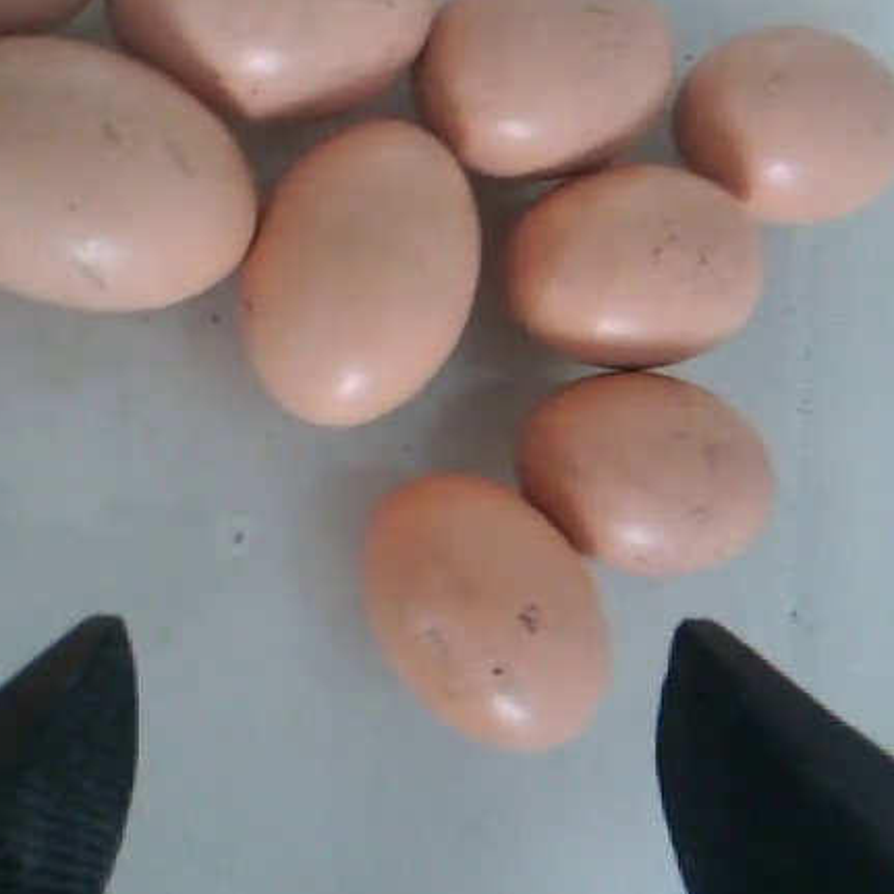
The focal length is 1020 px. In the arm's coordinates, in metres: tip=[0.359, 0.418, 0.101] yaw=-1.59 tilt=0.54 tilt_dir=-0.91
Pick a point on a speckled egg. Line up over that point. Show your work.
Speckled egg: pixel (486, 608)
Where the gripper would land: (194, 558)
Offset right in the picture ≈ 0.041 m
Offset up in the picture ≈ -0.003 m
Picture right, in the arm's axes = (cos(yaw), sin(yaw)) = (cos(-1.59), sin(-1.59)) = (-0.019, -1.000)
Picture up, in the arm's axes = (-sin(yaw), cos(yaw)) = (1.000, -0.019)
Move = offset right × picture right + offset up × picture up = 0.041 × (-0.019, -1.000) + (-0.003) × (1.000, -0.019) = (-0.004, -0.041) m
Target = tip + move = (0.359, 0.418) + (-0.004, -0.041) = (0.355, 0.377) m
Length of the move = √((-0.004)² + (-0.041)²) = 0.041 m
Lined up before the move (within 0.02 m)? 0.041 ≥ 0.02, so no
